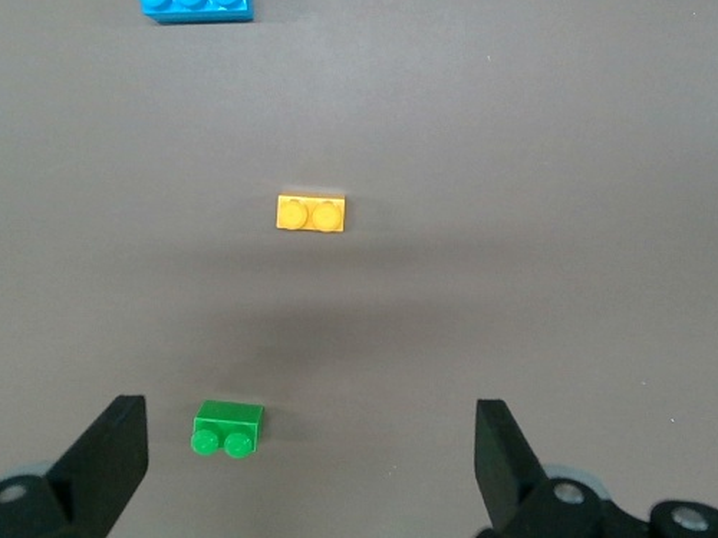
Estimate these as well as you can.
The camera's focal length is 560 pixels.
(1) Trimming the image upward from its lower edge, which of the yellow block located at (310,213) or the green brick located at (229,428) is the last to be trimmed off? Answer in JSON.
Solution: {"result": "the yellow block"}
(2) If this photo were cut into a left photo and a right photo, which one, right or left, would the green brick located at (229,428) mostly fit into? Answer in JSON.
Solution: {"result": "left"}
